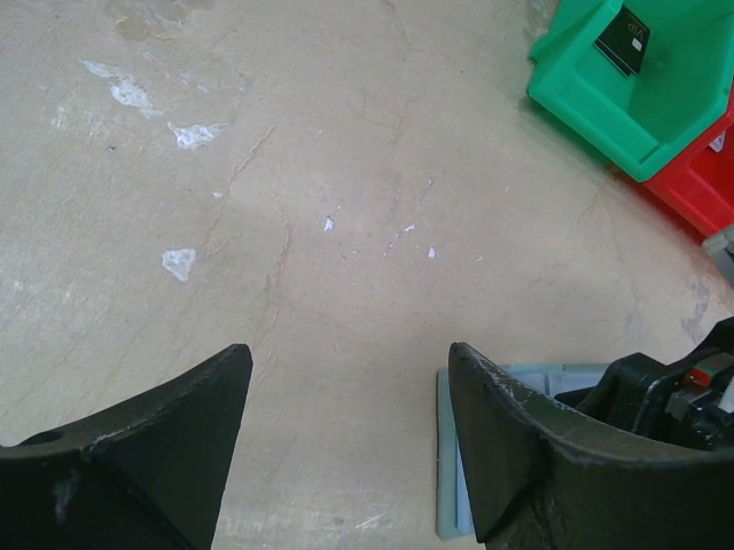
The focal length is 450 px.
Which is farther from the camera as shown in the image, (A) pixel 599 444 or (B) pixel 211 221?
(B) pixel 211 221

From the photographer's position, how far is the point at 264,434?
0.779ft

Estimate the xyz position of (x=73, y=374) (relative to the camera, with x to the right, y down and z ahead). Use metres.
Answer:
(-0.140, 0.045, 0.207)

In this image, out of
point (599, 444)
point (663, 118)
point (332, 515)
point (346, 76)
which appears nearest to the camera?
point (599, 444)

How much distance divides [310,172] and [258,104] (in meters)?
0.048

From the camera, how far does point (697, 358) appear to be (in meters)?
0.174

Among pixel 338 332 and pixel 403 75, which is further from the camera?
pixel 403 75

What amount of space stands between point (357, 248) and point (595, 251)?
0.664 ft

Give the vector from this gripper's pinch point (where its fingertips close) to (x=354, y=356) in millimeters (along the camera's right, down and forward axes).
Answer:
(-2, 21, 114)

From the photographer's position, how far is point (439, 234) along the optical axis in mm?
295

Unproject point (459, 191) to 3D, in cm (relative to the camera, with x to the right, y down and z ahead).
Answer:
(5.9, -6.0, 30.5)

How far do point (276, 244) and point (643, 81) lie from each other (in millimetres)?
351

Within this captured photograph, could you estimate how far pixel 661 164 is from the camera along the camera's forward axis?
329 mm

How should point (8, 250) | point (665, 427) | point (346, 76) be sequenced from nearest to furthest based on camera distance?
1. point (665, 427)
2. point (8, 250)
3. point (346, 76)

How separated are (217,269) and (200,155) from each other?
0.063 meters

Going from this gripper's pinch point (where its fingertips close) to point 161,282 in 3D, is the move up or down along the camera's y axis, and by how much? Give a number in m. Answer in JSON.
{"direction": "up", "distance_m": 0.023}

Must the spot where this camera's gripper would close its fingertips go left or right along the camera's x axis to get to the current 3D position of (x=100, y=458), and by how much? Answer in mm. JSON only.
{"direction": "left", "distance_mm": 31}

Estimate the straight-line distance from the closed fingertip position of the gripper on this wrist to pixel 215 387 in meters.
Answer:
0.048

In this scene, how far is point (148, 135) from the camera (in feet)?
0.758

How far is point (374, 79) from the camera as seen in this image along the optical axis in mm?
289

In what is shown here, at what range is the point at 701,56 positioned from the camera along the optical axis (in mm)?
338

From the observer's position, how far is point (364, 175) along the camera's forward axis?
0.278m

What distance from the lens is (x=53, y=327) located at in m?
0.206

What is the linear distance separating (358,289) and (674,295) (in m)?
0.294

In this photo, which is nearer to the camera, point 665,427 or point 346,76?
point 665,427

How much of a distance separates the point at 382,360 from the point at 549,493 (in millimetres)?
203

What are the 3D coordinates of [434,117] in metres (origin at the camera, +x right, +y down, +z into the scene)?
(0.042, -0.110, 0.304)
